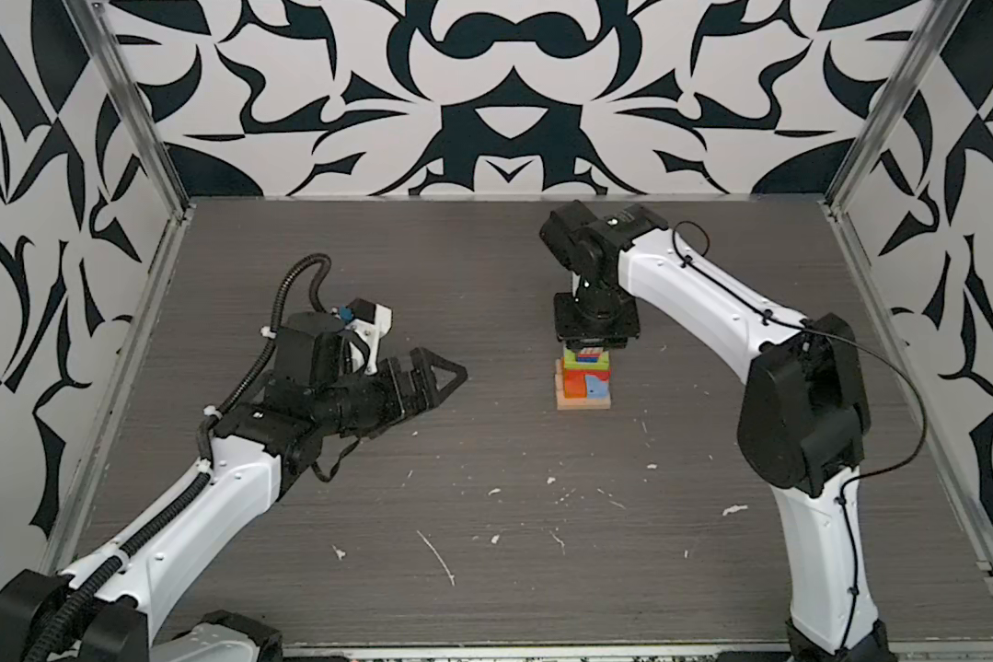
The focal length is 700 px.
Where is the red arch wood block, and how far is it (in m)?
(575, 382), 0.971 m
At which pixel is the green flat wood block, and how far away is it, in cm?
(571, 359), 94.1 cm
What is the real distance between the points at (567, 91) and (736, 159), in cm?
34.1
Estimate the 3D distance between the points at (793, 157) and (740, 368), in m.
0.759
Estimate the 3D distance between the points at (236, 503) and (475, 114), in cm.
77.2
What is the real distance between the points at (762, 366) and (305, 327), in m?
0.407
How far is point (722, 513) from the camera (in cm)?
88.3
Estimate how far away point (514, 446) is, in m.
0.947
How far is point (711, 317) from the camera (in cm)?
60.7
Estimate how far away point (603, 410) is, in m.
0.972
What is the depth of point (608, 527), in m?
0.877
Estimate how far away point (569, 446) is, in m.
0.952
